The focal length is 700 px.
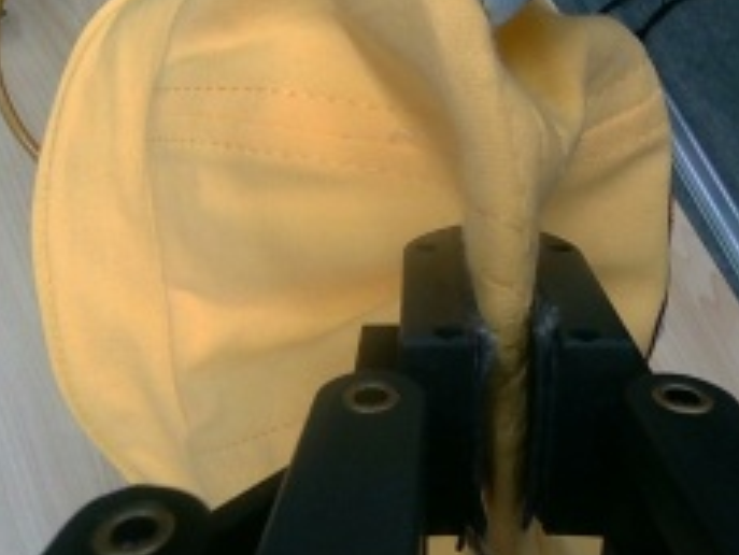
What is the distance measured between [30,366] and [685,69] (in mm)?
1401

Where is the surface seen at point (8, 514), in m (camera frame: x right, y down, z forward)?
(-0.177, 0.117, 0.359)

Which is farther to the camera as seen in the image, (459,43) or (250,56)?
(250,56)

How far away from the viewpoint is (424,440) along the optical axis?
2.63 inches

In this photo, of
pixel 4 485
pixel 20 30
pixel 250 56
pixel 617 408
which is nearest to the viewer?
pixel 617 408

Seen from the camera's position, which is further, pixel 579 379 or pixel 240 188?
pixel 240 188

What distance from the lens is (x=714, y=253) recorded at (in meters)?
1.258

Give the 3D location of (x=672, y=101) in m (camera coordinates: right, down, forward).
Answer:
(0.612, -0.355, 1.365)

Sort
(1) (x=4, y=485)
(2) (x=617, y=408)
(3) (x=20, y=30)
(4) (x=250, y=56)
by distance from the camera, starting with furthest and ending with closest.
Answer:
(3) (x=20, y=30)
(1) (x=4, y=485)
(4) (x=250, y=56)
(2) (x=617, y=408)

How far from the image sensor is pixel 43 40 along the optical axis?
45.6 cm

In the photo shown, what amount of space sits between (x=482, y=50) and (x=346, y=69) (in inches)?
2.15

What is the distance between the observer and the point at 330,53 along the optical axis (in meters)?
0.137

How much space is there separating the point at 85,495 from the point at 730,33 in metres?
1.582

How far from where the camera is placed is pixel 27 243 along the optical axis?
1.336ft

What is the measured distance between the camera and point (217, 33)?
152 mm

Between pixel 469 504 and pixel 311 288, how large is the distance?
0.077m

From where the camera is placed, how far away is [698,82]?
139.6 centimetres

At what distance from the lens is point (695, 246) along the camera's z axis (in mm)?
497

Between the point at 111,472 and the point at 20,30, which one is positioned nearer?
the point at 111,472

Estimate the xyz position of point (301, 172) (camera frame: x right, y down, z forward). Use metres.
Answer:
(-0.014, -0.022, 0.144)

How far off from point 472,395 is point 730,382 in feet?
1.486

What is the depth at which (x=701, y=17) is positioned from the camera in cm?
146.9

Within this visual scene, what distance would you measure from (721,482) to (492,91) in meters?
0.050
